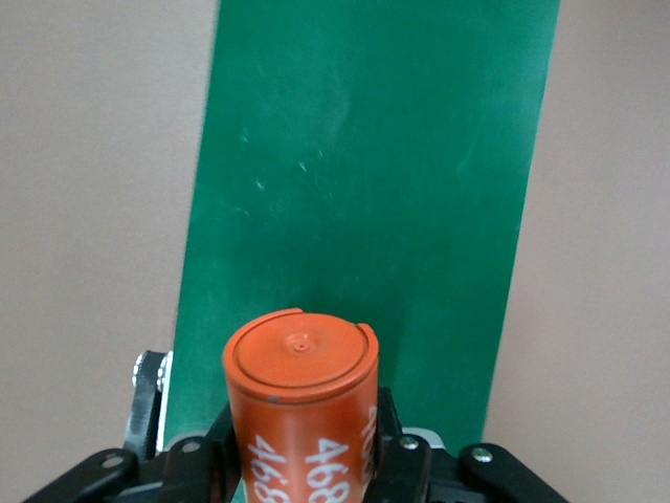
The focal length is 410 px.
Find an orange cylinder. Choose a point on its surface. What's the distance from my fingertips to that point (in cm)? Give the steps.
Where the fingertips would meet: at (312, 409), depth ≈ 16.4 cm
Orange cylinder: at (300, 369), depth ≈ 10.9 cm
Ahead = object depth - fingertip depth = 10.9 - 16.4 = -5.5 cm
Right of the fingertips ≈ 0.0 cm
Down from the fingertips ≈ -3.2 cm
Total distance = sqrt(ahead^2 + right^2 + down^2) = sqrt((-5.5)^2 + 0.0^2 + (-3.2)^2) = 6.4 cm
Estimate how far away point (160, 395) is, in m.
0.214
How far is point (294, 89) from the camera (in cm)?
17.4
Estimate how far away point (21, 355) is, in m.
0.245
